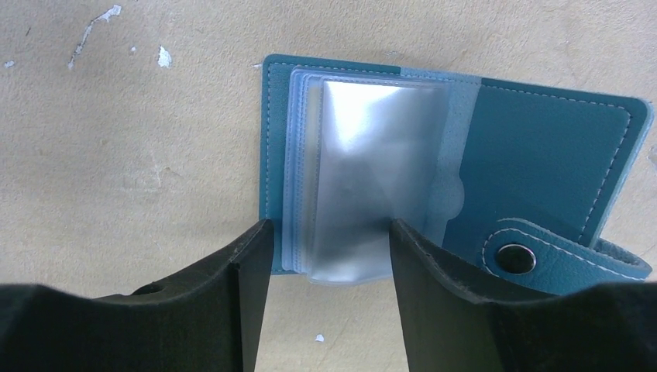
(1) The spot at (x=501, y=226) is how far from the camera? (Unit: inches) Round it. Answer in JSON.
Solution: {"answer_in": 4}
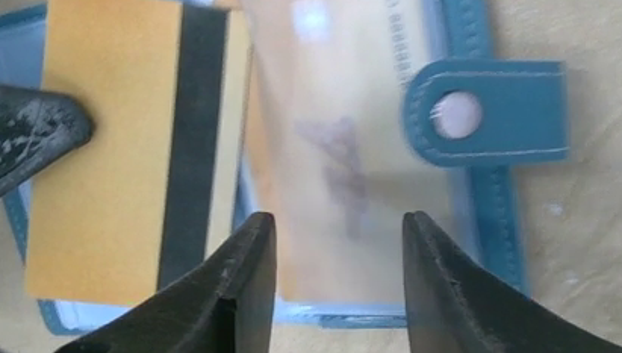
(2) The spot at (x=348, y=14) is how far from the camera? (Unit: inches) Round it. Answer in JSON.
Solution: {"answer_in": 6}
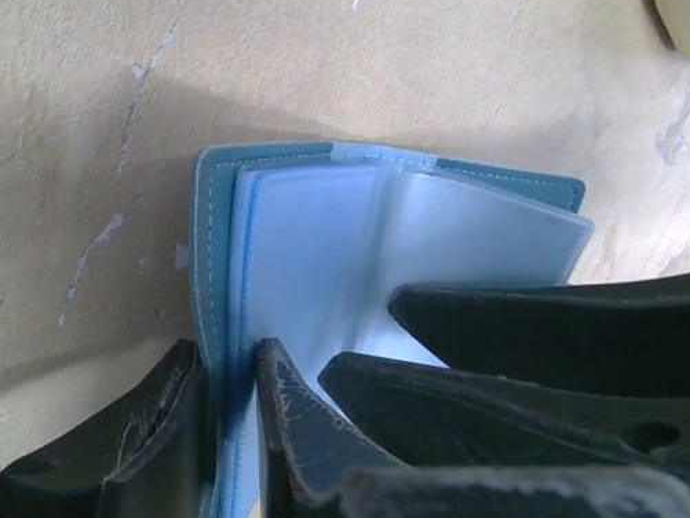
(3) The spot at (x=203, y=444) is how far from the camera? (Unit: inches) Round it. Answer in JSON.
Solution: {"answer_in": 5}
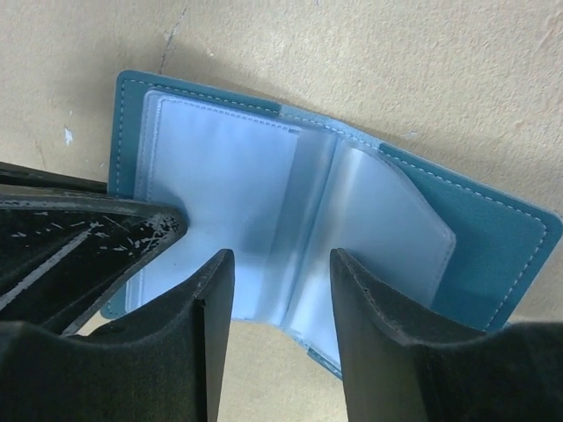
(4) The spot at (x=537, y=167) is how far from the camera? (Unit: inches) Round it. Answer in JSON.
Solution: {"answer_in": 5}
